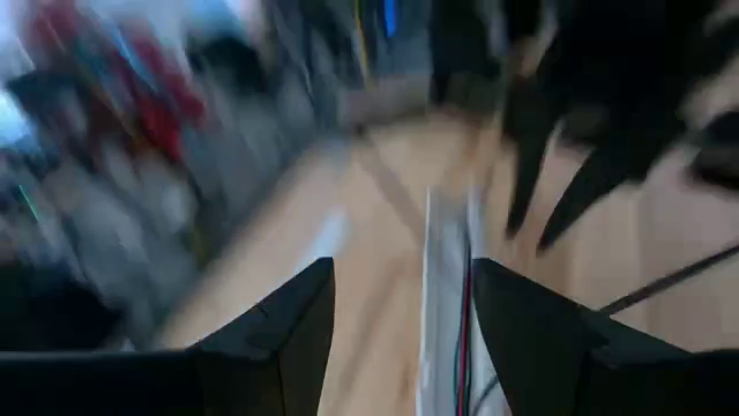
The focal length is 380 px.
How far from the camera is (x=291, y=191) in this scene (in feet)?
2.54

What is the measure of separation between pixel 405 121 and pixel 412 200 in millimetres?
270

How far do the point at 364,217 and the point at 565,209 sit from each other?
38.7 cm

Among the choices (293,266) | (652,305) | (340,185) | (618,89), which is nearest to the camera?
(618,89)

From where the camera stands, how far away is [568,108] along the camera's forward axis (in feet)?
0.71

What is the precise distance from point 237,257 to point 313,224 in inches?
6.45

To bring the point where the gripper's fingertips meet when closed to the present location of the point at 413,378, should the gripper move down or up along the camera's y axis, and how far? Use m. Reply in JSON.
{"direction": "down", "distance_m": 0.131}

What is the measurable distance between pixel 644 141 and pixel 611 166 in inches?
0.84

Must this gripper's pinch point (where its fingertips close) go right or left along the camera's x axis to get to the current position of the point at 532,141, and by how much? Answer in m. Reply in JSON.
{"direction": "right", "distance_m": 0.083}

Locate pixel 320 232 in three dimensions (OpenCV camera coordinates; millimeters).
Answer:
(-83, 33, 598)

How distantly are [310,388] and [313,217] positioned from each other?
1.879 feet

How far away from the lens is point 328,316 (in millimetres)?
93

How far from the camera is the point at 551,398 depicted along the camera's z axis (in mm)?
68

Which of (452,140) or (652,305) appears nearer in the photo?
(652,305)

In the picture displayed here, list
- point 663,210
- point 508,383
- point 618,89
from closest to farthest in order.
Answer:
point 508,383 → point 618,89 → point 663,210

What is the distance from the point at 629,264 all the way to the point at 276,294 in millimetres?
343

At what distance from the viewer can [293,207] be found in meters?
0.71

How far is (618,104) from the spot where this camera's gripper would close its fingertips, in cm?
17.4

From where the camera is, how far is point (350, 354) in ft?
1.27

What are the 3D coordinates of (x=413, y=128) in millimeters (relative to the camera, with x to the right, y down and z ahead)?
(80, -160, 724)

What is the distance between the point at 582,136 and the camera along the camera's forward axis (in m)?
0.21

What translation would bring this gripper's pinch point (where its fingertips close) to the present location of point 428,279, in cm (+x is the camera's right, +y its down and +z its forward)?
(5.3, 5.6, 30.8)

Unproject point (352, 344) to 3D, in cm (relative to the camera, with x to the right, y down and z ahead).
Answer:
(-2.1, 14.1, 39.6)

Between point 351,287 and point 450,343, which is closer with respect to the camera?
point 450,343

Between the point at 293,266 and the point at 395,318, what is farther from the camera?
the point at 293,266

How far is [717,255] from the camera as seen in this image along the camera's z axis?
293 millimetres

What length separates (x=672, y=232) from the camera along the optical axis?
12.74 inches
